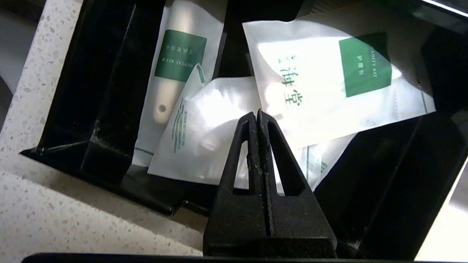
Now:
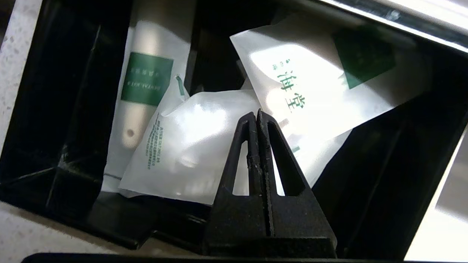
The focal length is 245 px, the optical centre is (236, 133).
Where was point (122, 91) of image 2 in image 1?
[156, 67]
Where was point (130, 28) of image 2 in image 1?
[166, 6]
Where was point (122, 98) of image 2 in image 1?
[155, 74]
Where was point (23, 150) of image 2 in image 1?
[63, 119]
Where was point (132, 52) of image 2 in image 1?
[167, 30]
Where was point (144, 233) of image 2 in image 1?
[176, 202]
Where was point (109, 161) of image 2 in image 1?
[140, 136]
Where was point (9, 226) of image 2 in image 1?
[41, 197]
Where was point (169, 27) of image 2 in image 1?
[204, 6]
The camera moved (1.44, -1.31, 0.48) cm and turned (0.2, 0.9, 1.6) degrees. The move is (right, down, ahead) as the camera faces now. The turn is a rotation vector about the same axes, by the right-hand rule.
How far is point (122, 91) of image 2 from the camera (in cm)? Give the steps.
Match in image 1: (156, 67)
Lens distortion: small
Corrected for the turn = (156, 67) rotated by (-0.2, -0.9, -1.6) degrees = (150, 70)
Disparity in x = 150 - 122 = 28 px
Pixels from centre = 150 - 236 = -86 px
Depth = (focal length · move right - pixels from centre · move ahead) / disparity = (245 · 1.44 - (-86) · 0.48) / 28 = (352.8 - (-41.28)) / 28 = 394.08 / 28 = 14.1 cm
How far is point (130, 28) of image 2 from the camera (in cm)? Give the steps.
Match in image 1: (166, 6)
Lens distortion: small
Corrected for the turn = (166, 6) rotated by (-0.2, -0.9, -1.6) degrees = (158, 9)
Disparity in x = 158 - 130 = 28 px
Pixels from centre = 158 - 236 = -78 px
Depth = (focal length · move right - pixels from centre · move ahead) / disparity = (245 · 1.44 - (-78) · 0.48) / 28 = (352.8 - (-37.44)) / 28 = 390.24 / 28 = 13.9 cm
